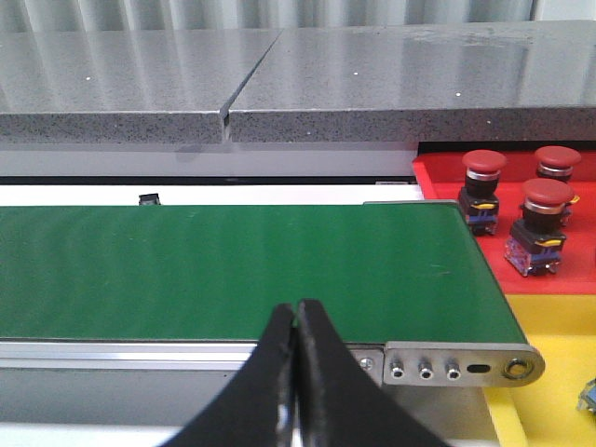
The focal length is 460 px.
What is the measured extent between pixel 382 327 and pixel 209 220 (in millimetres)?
164

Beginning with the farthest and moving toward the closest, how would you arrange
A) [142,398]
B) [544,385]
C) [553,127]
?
1. [553,127]
2. [544,385]
3. [142,398]

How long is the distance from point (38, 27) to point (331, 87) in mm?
896

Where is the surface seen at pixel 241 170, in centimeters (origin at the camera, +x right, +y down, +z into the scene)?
(-6.6, -5.2, 56.4)

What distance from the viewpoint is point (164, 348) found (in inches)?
9.88

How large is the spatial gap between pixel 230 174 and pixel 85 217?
0.224 metres

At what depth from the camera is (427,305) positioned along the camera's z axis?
0.872 feet

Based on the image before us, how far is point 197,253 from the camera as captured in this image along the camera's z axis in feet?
1.049

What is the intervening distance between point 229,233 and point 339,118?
8.86 inches

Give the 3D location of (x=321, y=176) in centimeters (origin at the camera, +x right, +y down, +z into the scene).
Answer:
(3.3, -4.5, 56.1)

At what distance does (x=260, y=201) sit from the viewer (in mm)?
527

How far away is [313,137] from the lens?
0.518 meters

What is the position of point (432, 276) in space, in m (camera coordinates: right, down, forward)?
(0.086, 0.040, 0.289)

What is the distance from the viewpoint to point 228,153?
550 millimetres

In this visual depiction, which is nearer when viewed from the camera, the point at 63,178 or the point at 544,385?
the point at 544,385

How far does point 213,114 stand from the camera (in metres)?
0.509

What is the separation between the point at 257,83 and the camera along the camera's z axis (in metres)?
0.607

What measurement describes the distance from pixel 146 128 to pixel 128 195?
0.283 ft

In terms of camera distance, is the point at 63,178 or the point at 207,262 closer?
the point at 207,262

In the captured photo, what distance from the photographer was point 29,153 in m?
0.571

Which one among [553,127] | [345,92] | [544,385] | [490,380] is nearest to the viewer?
[490,380]

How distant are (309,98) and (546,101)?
0.257 meters

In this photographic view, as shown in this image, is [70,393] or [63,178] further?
[63,178]
